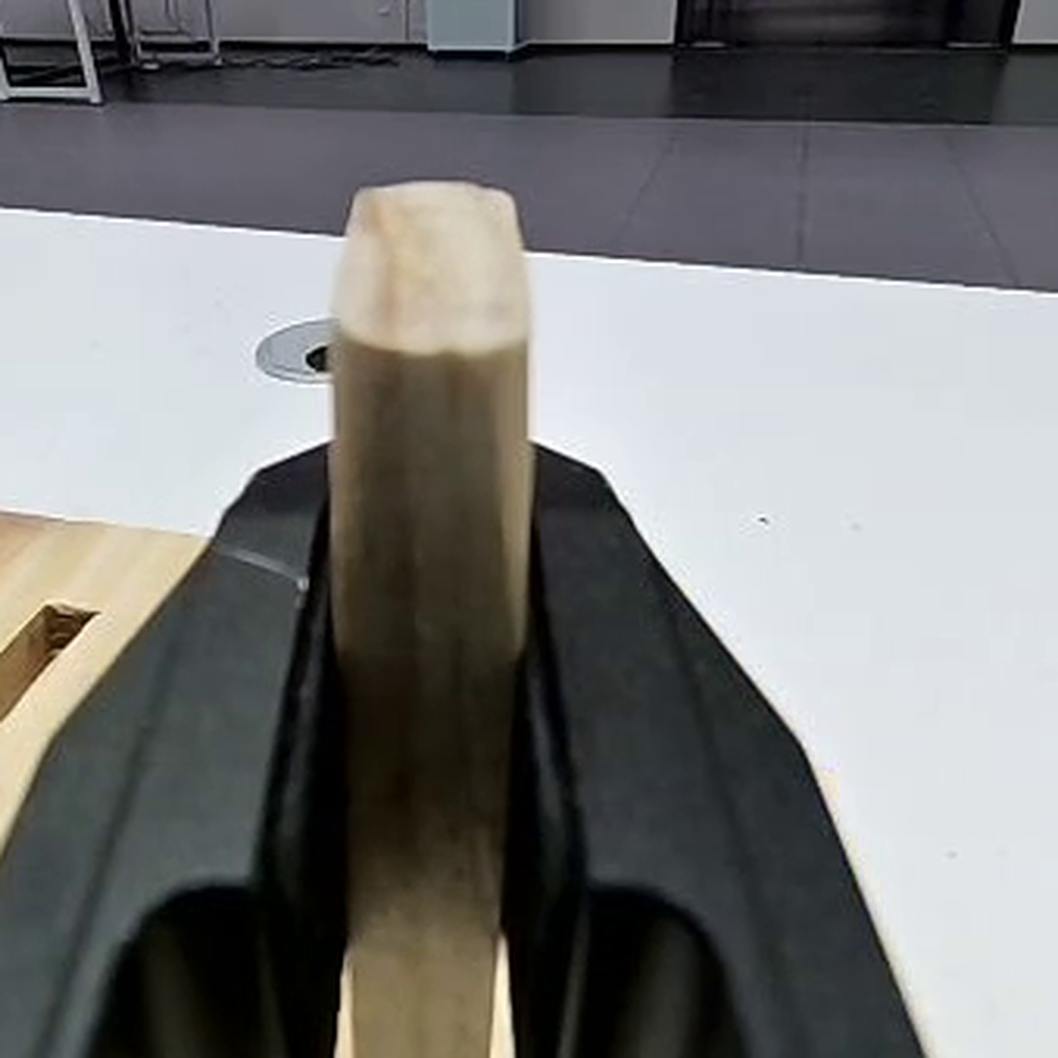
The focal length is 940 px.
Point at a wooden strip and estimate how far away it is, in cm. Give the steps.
Pixel: (429, 366)
Opposite edges: (335, 635), (522, 635)
Apparent span = 522 - 335 = 187 px
Physical span ≈ 1.3 cm
Depth = focal length * physical span / apparent span = 940 * 1.3 / 187 = 6.5 cm
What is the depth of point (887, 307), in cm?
33.7
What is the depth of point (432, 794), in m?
0.069
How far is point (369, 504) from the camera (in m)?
0.063
